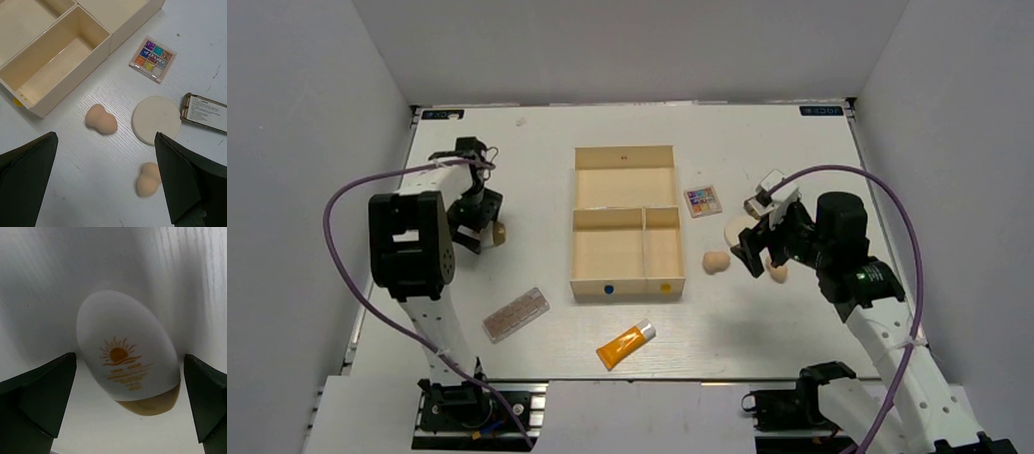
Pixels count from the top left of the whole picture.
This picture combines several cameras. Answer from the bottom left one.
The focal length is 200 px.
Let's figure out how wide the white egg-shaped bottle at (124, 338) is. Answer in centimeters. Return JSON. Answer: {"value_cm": 6.0}
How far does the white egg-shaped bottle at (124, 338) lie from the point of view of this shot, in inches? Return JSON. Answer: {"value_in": 4.8}
